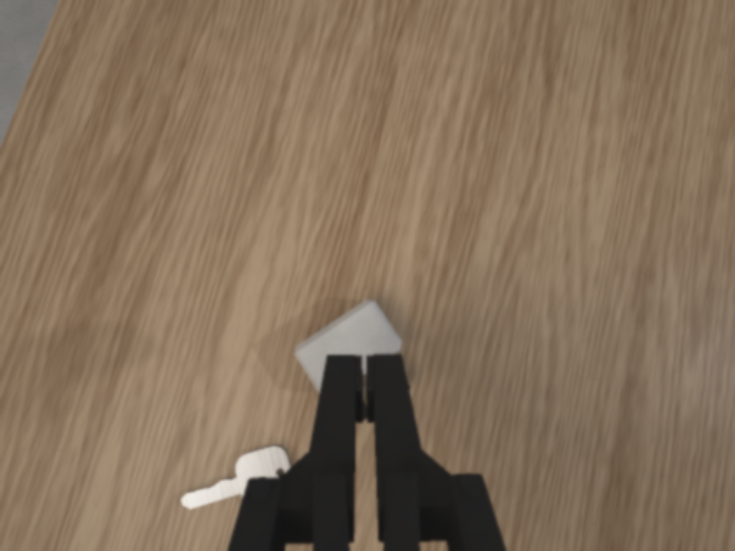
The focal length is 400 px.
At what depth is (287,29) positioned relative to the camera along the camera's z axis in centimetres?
22.0

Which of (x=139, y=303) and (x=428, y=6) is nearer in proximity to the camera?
(x=139, y=303)

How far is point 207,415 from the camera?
0.193 metres

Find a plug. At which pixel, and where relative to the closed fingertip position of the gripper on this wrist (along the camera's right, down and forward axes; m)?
(349, 339), offset (-0.007, -0.002, 0.053)

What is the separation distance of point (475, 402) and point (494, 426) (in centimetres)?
1.4

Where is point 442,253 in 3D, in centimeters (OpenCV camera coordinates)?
(3.8, -1.1, 20.3)

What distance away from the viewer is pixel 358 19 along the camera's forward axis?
0.221 m

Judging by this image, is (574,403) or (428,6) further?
(428,6)

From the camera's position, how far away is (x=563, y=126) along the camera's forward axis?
0.212m

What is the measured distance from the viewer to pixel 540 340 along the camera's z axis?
7.75 inches

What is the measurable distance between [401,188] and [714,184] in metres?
0.162

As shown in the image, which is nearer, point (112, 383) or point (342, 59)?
point (112, 383)

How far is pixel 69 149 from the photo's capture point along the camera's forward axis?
212mm

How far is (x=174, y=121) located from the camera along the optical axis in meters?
0.213

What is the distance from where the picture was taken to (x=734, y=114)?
0.697 ft

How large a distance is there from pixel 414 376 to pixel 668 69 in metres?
0.214

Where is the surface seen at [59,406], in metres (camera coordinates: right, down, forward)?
(-0.150, 0.064, 0.194)

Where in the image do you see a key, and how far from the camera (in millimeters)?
(244, 468), 186 millimeters

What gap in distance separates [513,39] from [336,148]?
115 mm
